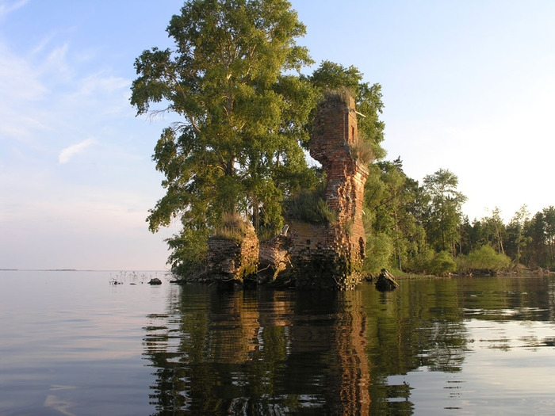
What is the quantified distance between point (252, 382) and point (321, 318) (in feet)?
13.7

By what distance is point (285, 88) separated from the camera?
1063 inches

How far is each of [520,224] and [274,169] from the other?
63.2m

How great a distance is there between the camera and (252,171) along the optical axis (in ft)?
79.4

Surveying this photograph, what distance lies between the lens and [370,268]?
2523cm

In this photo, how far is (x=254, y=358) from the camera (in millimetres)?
4008

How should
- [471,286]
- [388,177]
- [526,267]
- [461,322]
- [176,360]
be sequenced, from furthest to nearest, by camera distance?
[526,267] → [388,177] → [471,286] → [461,322] → [176,360]

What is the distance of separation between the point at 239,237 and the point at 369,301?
36.5ft

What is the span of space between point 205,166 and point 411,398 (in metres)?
23.2

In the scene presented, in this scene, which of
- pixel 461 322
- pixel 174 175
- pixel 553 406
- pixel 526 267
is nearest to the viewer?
pixel 553 406

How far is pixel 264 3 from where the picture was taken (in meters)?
25.6

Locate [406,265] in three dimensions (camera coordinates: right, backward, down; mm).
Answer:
(15025, -50375, 6750)

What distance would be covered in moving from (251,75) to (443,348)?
892 inches

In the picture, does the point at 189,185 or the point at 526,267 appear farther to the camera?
the point at 526,267

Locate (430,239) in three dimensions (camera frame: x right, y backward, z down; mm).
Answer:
(22930, -64562, 4740)

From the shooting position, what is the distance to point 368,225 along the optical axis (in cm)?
1908

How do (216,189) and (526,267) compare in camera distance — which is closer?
(216,189)

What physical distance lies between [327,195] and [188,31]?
15.9 m

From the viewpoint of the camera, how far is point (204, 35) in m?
25.5

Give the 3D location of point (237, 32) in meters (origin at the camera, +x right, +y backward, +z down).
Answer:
(-2.35, -25.31, -10.31)

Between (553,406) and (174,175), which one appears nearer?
(553,406)

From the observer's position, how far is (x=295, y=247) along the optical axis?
16578 millimetres

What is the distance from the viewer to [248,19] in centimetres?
2512
